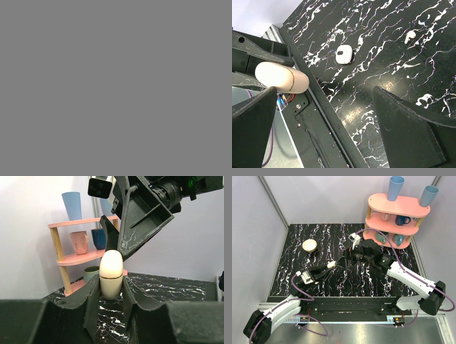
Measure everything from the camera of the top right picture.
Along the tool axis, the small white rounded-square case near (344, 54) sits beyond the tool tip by 24.0 centimetres.
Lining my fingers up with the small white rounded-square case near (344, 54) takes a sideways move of 5.5 centimetres to the right.
